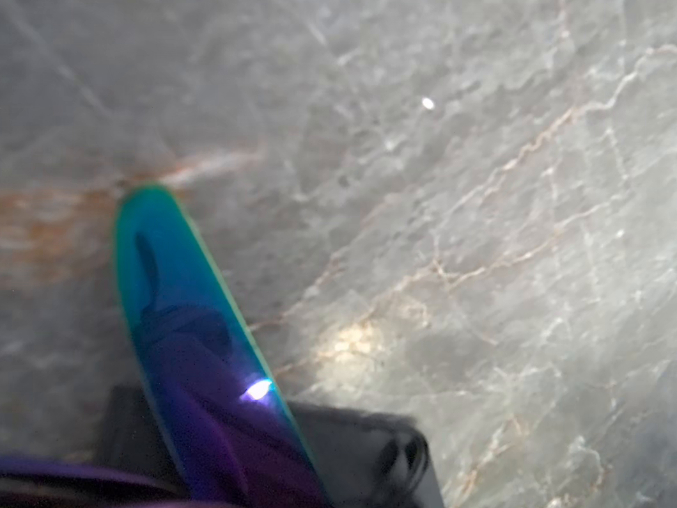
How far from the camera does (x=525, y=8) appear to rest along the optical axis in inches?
2.77

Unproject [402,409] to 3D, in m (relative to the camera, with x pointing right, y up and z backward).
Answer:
(0.013, -0.030, -0.084)

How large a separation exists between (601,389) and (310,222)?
9.3 centimetres

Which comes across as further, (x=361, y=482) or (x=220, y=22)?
(x=361, y=482)

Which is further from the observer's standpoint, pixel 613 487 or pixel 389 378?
pixel 613 487

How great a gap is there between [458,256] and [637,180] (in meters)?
0.047

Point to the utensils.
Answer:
(245,486)

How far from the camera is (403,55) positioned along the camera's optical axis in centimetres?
6.6

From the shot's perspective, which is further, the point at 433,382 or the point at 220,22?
the point at 433,382

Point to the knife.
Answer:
[178,293]

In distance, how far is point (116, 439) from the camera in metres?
0.066

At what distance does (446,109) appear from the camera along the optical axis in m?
0.070

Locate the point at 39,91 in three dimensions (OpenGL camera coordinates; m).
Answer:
(-0.033, 0.016, -0.054)

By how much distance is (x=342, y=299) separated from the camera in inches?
2.88

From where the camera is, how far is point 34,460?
63mm

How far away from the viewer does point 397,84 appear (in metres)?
0.067

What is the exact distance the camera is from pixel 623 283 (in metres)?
0.097

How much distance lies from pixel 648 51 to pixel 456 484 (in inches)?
3.74

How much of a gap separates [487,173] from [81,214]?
6.2cm
